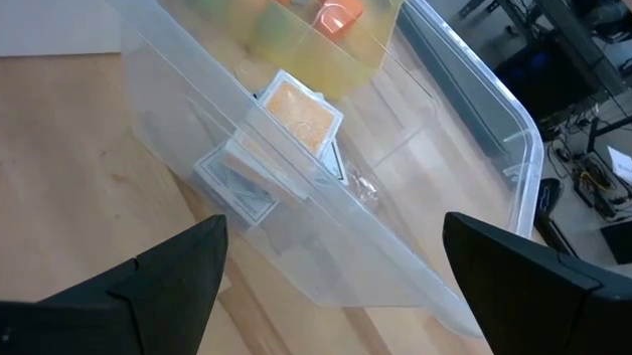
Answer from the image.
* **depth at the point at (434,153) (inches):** 17
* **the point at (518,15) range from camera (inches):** 110
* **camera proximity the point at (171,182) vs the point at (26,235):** point at (26,235)
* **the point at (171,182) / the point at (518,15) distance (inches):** 135
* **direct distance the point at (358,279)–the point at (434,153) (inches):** 9
